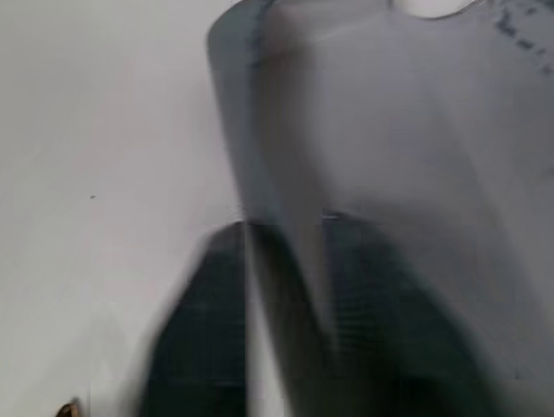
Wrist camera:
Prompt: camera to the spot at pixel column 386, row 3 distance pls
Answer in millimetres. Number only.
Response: 142

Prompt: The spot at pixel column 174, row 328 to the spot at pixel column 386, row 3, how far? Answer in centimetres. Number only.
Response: 11.8

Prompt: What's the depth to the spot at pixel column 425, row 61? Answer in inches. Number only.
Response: 5.3

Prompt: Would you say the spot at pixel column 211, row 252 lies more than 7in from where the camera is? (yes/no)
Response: no

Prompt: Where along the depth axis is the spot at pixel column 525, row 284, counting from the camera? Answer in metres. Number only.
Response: 0.109

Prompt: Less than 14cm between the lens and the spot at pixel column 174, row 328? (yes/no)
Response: yes

